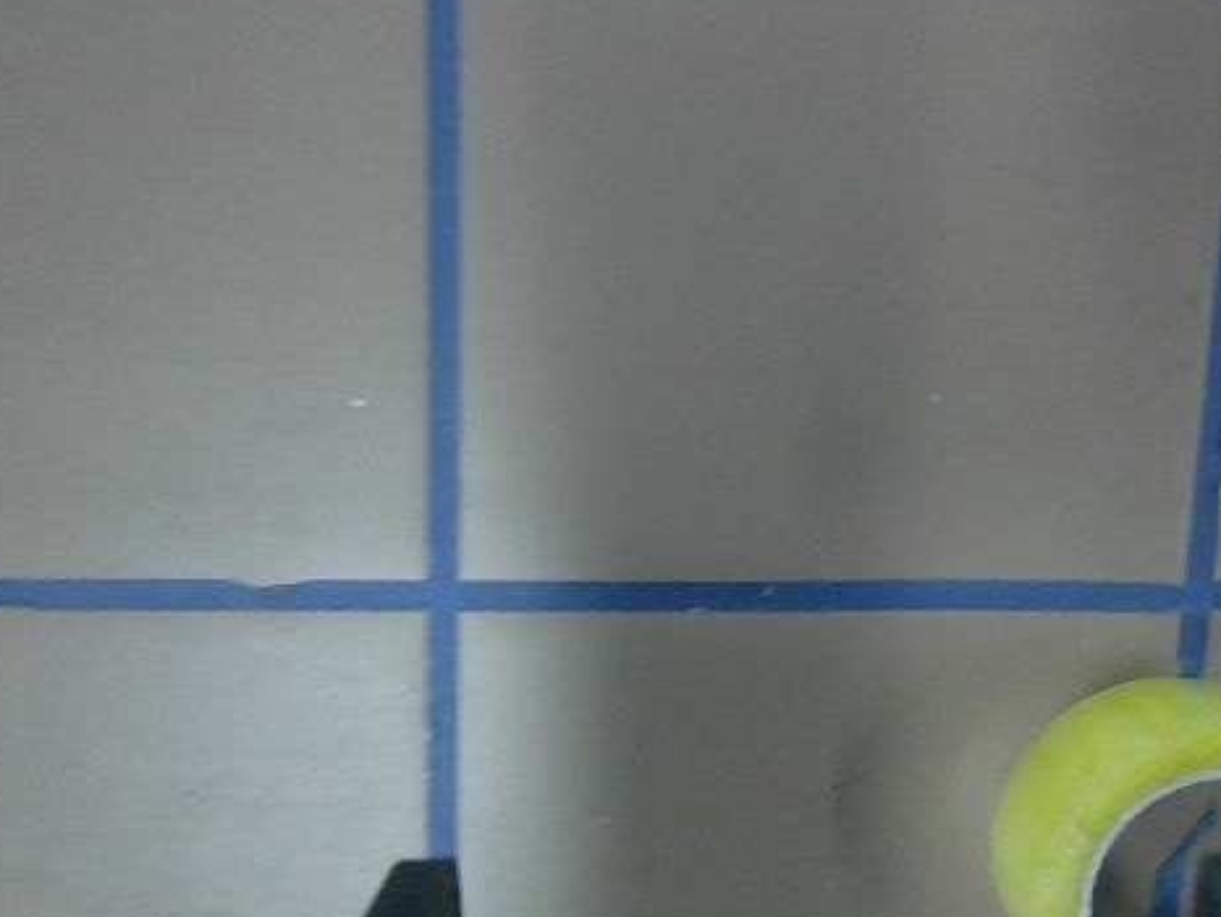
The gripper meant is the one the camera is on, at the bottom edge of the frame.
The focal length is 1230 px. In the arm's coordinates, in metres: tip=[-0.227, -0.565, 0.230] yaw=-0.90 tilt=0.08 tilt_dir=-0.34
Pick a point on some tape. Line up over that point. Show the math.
Tape: pixel (1148, 740)
Going straight down, the gripper lands at: (739, 598)
Gap right in the picture: about 0.118 m
Gap up in the picture: about -0.040 m
Picture right, in the arm's axes = (cos(yaw), sin(yaw)) = (cos(-0.90), sin(-0.90)) = (0.622, -0.783)
Picture up, in the arm's axes = (-sin(yaw), cos(yaw)) = (0.783, 0.622)
Move = gap right * picture right + gap up * picture up = 0.118 * (0.622, -0.783) + (-0.040) * (0.783, 0.622) = (0.042, -0.117) m
Target = tip + move = (-0.227, -0.565) + (0.042, -0.117) = (-0.185, -0.682) m
Distance to move = sqrt(0.042^2 + (-0.117)^2) = 0.124 m
Lined up already (within 0.02 m)? 0.124 >= 0.02, so no
